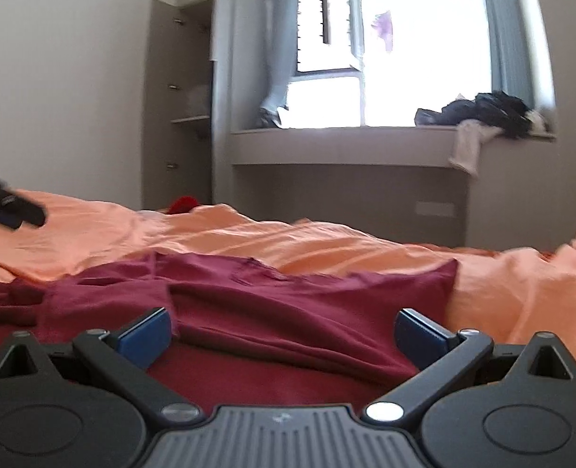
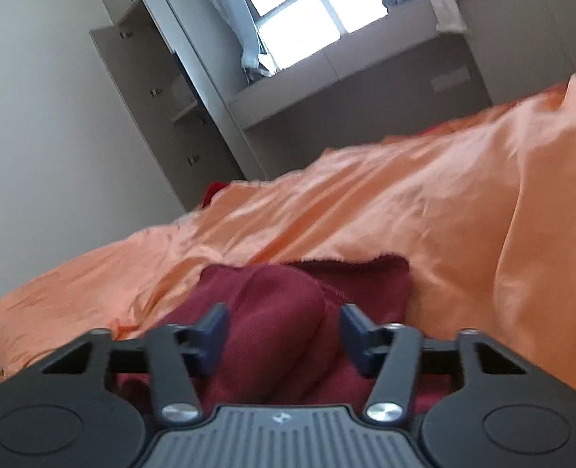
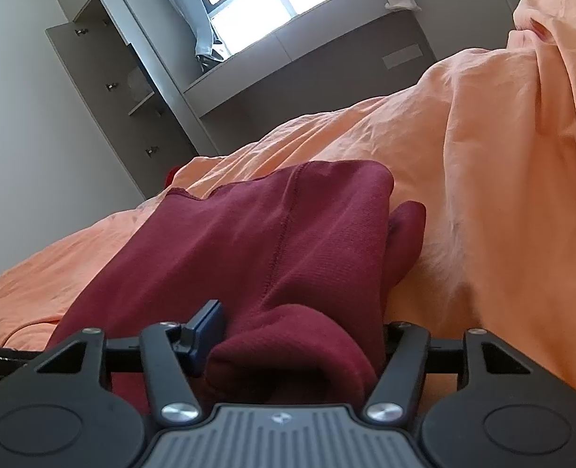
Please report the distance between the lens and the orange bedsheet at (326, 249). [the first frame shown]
Approximately 0.574 metres
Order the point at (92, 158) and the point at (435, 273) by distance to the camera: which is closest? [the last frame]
The point at (435, 273)
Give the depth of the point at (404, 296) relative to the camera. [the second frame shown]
Approximately 0.209 metres
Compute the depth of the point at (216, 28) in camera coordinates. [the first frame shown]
Approximately 1.759 metres
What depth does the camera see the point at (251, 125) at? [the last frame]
Approximately 2.363 metres
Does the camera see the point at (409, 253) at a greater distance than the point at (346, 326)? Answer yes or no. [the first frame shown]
Yes
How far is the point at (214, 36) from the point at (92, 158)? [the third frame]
Approximately 1.105 metres
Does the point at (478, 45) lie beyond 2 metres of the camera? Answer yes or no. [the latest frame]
No
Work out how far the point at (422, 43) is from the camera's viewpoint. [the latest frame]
Approximately 1.750 metres
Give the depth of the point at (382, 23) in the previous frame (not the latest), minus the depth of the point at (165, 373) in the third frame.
1.301 metres
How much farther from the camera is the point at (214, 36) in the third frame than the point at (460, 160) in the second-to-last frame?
1.685 metres
